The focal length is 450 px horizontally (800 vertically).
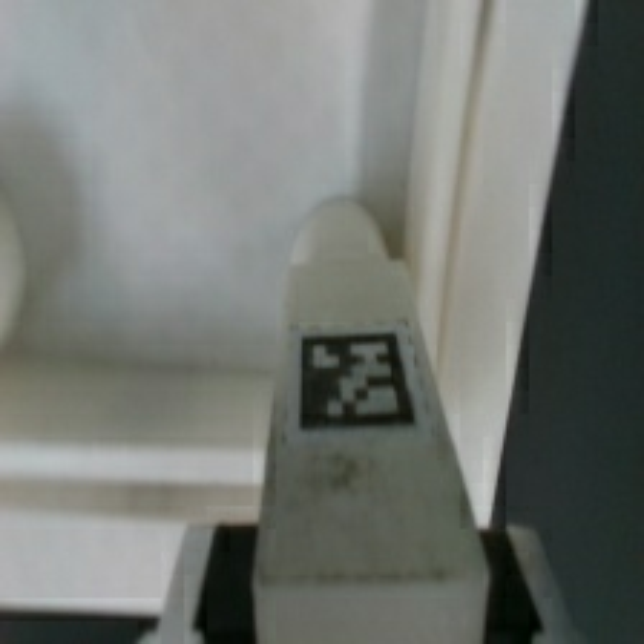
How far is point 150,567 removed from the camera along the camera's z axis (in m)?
0.137

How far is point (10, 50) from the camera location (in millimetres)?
126

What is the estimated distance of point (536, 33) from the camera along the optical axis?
0.104 metres

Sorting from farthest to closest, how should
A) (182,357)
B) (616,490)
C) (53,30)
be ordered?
1. (616,490)
2. (182,357)
3. (53,30)

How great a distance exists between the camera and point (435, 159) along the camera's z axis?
11.4 centimetres

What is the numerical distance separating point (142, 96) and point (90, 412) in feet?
0.180

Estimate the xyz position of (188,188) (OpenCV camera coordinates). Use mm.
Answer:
(-41, -22, 136)

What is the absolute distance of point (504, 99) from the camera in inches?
4.23

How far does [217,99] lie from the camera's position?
13.1 centimetres

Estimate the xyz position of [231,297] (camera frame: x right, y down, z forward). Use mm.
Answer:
(-30, -3, 144)

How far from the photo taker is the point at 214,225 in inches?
5.48

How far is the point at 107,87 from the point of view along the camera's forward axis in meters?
0.129

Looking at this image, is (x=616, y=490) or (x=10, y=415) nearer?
(x=10, y=415)

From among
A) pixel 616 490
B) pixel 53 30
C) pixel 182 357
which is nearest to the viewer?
pixel 53 30

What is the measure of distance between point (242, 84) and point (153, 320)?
0.169 feet

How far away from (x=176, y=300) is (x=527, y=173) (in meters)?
0.103

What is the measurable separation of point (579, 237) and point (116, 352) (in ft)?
0.495

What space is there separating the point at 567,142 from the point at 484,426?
57 millimetres

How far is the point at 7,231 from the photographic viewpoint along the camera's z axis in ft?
0.437

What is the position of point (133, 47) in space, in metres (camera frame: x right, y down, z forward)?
(-0.054, -0.042, 0.127)

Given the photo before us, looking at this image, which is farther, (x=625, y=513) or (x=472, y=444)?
(x=625, y=513)

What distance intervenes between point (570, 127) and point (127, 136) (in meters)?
0.132
